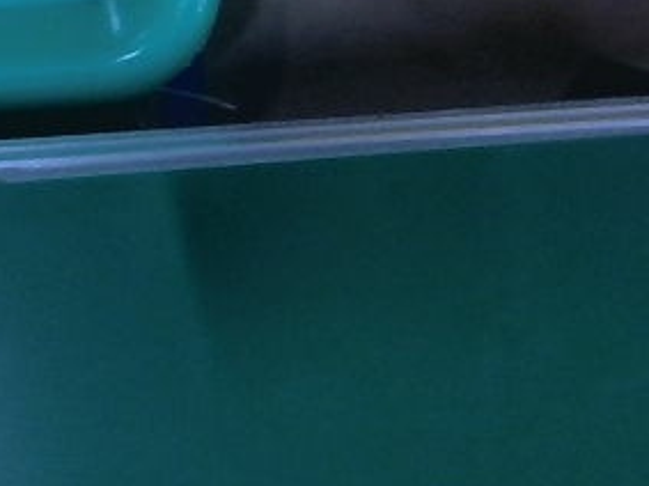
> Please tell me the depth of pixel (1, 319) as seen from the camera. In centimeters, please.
about 19.4 centimeters
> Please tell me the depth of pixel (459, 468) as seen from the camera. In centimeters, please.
about 21.2 centimeters
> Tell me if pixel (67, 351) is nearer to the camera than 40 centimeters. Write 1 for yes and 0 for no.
1
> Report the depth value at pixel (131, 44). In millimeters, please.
about 224 millimeters
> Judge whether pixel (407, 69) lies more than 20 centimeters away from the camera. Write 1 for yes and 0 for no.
1
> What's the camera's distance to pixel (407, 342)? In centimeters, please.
about 20.4 centimeters
